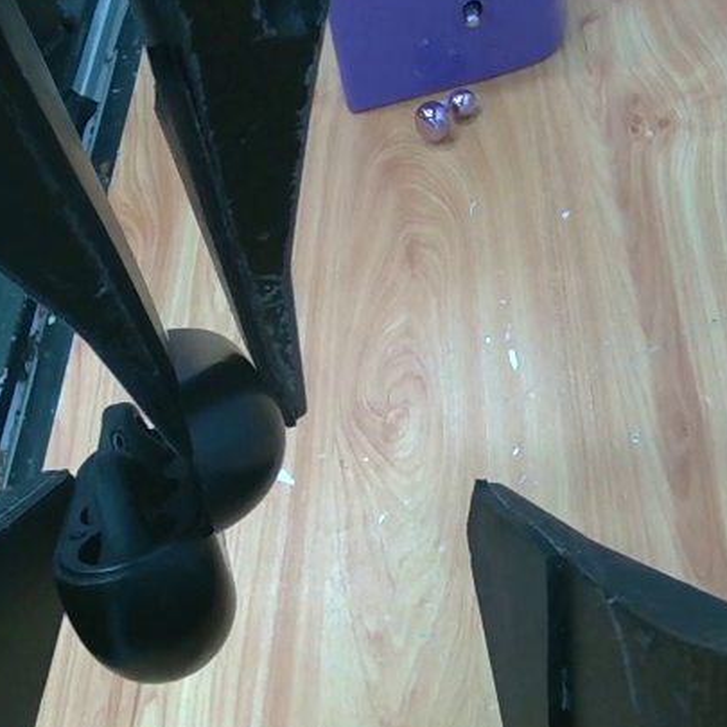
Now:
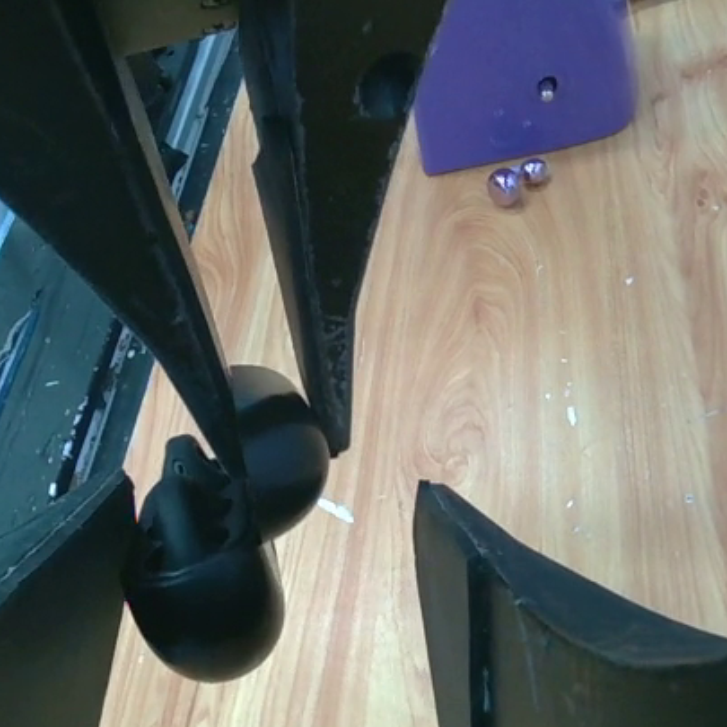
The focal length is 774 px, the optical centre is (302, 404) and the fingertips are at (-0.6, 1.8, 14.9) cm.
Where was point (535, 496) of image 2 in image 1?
[480, 445]
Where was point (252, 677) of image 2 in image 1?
[202, 668]
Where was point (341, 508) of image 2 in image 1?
[282, 471]
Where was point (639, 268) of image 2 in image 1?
[575, 201]
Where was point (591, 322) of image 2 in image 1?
[529, 260]
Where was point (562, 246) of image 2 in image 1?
[496, 182]
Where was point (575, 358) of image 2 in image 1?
[514, 298]
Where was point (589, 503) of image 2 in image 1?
[535, 449]
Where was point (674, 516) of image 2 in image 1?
[621, 456]
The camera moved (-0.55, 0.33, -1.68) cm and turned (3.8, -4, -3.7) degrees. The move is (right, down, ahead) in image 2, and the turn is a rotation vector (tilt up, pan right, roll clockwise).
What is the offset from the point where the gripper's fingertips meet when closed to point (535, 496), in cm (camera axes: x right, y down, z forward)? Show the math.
In image 1: (480, 445)
Lens distortion: small
Without the rotation = (480, 445) rotated by (-3.8, 4, 3.7) degrees = (534, 511)
Disparity in y = 511 − 496 = 15 px
Pixels from centre = 511 − 404 = 107 px
Depth = (focal length × move down − pixels from centre × move ahead) ÷ disparity = (774 × 0.33 − 107 × (-1.68)) ÷ 15 = (255.42 − (-179.76)) ÷ 15 = 435.18 ÷ 15 = 29.0 cm
Right of the camera = (x − centre x) × depth ÷ focal length = (535 − 302) × 29.0 ÷ 774 = 8.7 cm
Down from the camera = (y − centre y) × depth ÷ focal length = (496 − 404) × 29.0 ÷ 774 = 3.4 cm
From the fingertips = (right, down, depth) − fingertips = (8.7, 3.4, 29.0) − (-0.6, 1.8, 14.9) = (9.3, 1.6, 14.1) cm
Between the fingers? no
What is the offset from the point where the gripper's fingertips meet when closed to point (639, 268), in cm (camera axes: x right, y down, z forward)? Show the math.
In image 1: (575, 201)
Lens distortion: small
Without the rotation = (575, 201) rotated by (-3.8, 4, 3.7) degrees = (644, 270)
Disparity in x = 644 − 639 = 5 px, too small to triangulate
Depth ≈ 33.1 cm
Right of the camera = (x − centre x) × depth ÷ focal length = (639 − 302) × 33.1 ÷ 774 = 14.4 cm
Down from the camera = (y − centre y) × depth ÷ focal length = (268 − 404) × 33.1 ÷ 774 = -5.8 cm
From the fingertips = (right, down, depth) − fingertips = (14.4, -5.8, 33.1) − (-0.6, 1.8, 14.9) = (15.0, -7.6, 18.2) cm
Between the fingers? no
